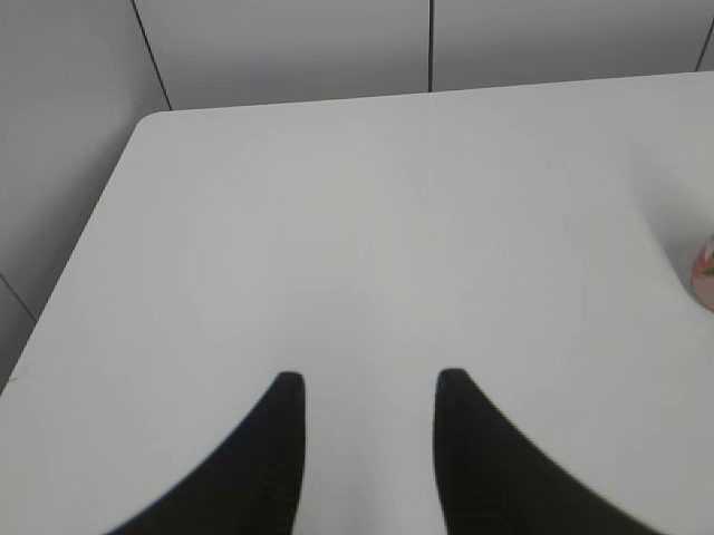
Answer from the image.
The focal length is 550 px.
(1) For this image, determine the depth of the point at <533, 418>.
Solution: 39.5 cm
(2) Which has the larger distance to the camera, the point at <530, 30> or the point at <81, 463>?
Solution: the point at <530, 30>
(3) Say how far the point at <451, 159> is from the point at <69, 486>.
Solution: 47.9 cm
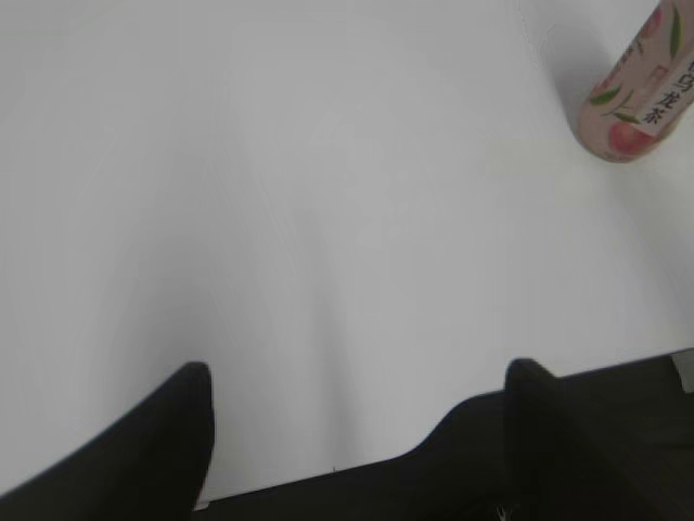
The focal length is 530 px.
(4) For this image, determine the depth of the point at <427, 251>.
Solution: 37.2 cm
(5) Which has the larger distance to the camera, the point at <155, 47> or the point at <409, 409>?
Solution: the point at <155, 47>
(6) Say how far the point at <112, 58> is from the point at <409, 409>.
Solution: 35.3 cm
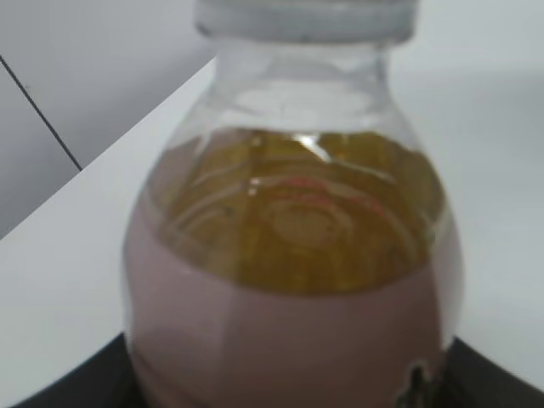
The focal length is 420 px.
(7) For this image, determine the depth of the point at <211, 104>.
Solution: 51.7 cm
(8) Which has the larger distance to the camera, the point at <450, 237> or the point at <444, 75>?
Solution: the point at <444, 75>
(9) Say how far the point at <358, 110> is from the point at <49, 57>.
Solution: 36.5 cm
